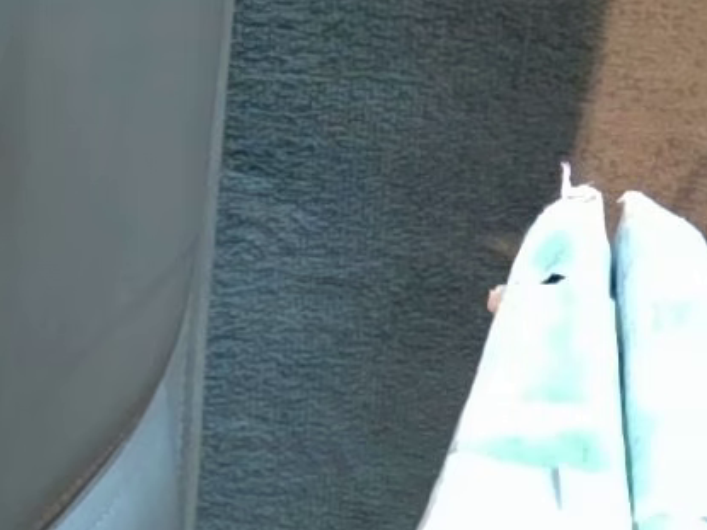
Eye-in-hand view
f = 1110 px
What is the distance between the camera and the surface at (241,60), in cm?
52.2
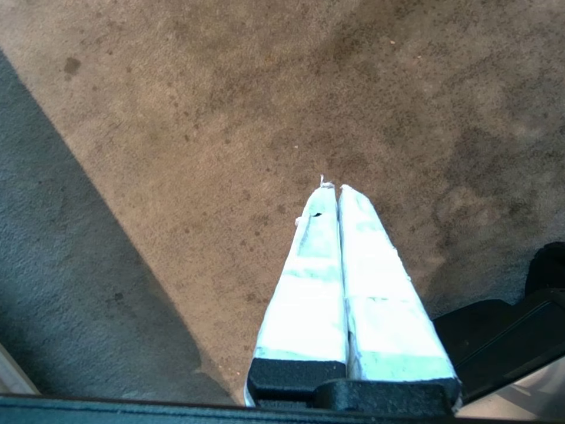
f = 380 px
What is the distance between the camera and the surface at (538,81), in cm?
45.7
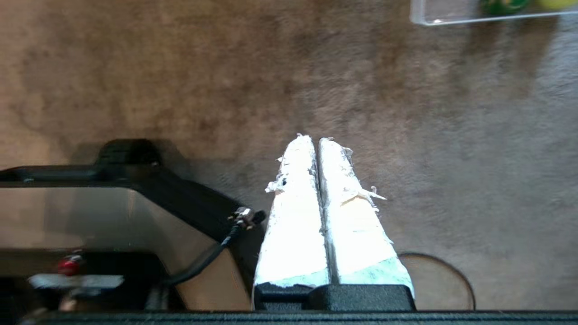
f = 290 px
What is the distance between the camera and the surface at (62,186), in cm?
34.9
